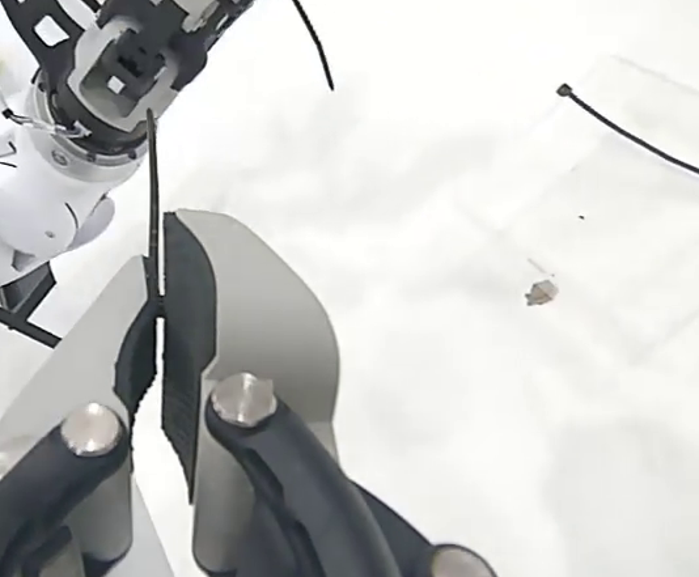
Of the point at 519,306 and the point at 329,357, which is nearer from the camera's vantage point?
the point at 329,357

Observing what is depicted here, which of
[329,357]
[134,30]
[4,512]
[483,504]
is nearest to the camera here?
[4,512]

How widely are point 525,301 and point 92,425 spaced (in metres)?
0.270

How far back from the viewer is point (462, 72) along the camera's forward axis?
404 mm

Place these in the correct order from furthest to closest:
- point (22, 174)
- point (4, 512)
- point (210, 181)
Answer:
point (210, 181) > point (22, 174) > point (4, 512)

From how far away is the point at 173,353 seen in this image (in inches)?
4.03

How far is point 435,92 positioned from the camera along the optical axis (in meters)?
0.409

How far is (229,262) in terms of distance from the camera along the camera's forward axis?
0.324ft

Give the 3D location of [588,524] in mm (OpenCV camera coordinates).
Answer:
(86, 90, 275)

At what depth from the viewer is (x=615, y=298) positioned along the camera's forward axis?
0.305m

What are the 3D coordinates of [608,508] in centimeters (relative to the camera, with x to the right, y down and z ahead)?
(9.3, 8.3, 27.4)

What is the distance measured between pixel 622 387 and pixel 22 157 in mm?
314

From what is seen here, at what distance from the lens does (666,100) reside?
331mm

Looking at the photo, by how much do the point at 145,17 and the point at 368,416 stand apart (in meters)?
0.221

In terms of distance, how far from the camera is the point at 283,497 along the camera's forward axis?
0.076 metres

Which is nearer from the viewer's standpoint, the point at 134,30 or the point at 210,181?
the point at 134,30

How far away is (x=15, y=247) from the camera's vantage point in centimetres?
37.5

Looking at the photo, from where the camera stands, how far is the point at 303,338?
0.308ft

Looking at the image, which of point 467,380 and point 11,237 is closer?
point 467,380

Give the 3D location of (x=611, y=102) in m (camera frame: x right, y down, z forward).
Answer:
(0.128, -0.090, 0.346)

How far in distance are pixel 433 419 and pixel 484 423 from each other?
0.024m

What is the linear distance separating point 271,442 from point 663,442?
9.19 inches

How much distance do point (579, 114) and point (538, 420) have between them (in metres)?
0.158
